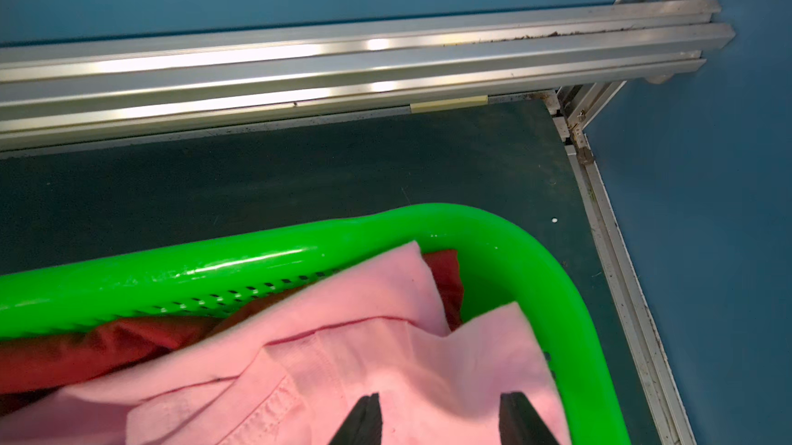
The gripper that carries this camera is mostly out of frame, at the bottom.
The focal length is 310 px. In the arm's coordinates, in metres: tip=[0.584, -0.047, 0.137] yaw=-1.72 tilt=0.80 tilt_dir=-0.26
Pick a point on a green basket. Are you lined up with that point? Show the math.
Green basket: pixel (201, 278)
Spot straight below the gripper: (425, 405)
Offset right in the picture: about -0.101 m
Offset up in the picture: about 0.048 m
Picture right, in the arm's axes = (cos(yaw), sin(yaw)) = (cos(-1.72), sin(-1.72)) = (-0.149, -0.989)
Picture up, in the arm's axes = (-sin(yaw), cos(yaw)) = (0.989, -0.149)
Move = offset right * picture right + offset up * picture up = -0.101 * (-0.149, -0.989) + 0.048 * (0.989, -0.149) = (0.063, 0.093) m
New position = tip + move = (0.584, -0.047) + (0.063, 0.093) = (0.647, 0.046) m
Distance to move = sqrt(0.063^2 + 0.093^2) = 0.112 m
Lined up (within 0.02 m)? 0.112 >= 0.02, so no
